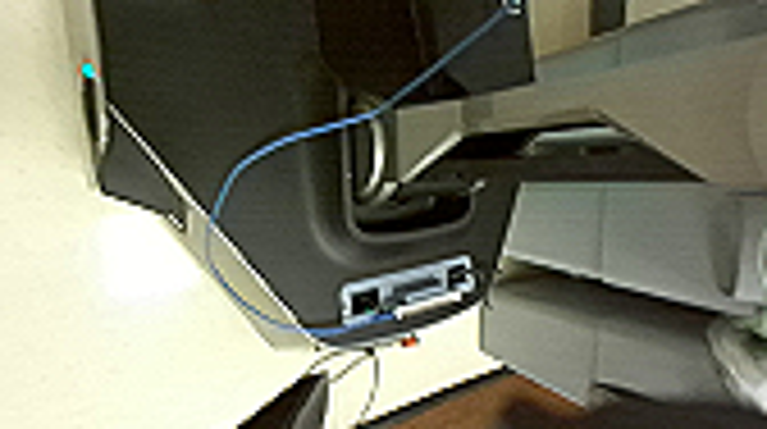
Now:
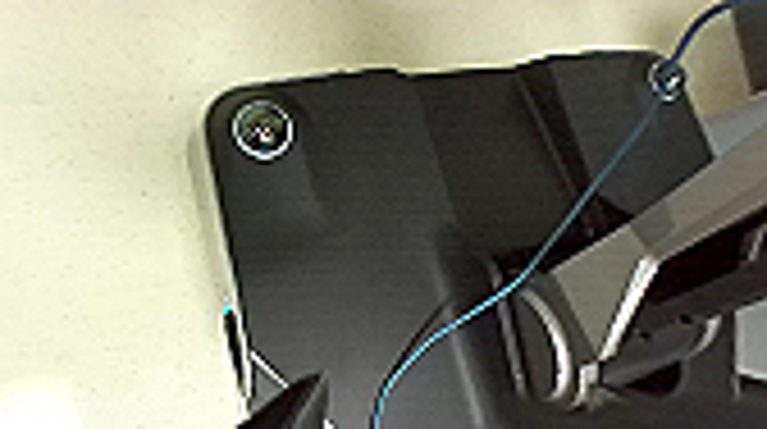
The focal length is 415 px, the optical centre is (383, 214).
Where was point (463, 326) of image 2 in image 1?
[315, 137]
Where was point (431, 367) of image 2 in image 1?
[278, 161]
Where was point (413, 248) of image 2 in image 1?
[277, 63]
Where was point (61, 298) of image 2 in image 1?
out of view
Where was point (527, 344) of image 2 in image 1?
[357, 149]
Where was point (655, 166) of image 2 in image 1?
[489, 63]
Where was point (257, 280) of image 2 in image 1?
[124, 51]
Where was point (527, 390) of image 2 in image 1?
[351, 186]
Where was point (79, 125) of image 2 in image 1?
out of view
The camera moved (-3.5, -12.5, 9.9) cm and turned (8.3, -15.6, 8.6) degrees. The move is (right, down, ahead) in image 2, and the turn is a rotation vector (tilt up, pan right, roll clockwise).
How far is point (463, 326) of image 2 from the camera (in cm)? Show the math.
Same point in image 1: (315, 137)
Lens distortion: small
Corrected for the turn = (315, 137) rotated by (-8.3, 15.6, -8.6) degrees = (423, 201)
Disparity in y = 201 - 326 = -125 px
Pixels from centre = 201 - 214 = -13 px
Depth = (focal length * move down - pixels from centre * move ahead) / disparity = (415 * (-12.5) - (-13) * 9.9) / (-125) = (-5187.5 - (-128.7)) / (-125) = -5058.8 / (-125) = 40.5 cm
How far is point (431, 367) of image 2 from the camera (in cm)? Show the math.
Same point in image 1: (278, 161)
Lens distortion: small
Corrected for the turn = (278, 161) rotated by (-8.3, 15.6, -8.6) degrees = (391, 230)
Disparity in y = 230 - 367 = -137 px
Pixels from centre = 230 - 214 = 16 px
Depth = (focal length * move down - pixels from centre * move ahead) / disparity = (415 * (-12.5) - 16 * 9.9) / (-137) = (-5187.5 - 158.4) / (-137) = -5345.9 / (-137) = 39.0 cm
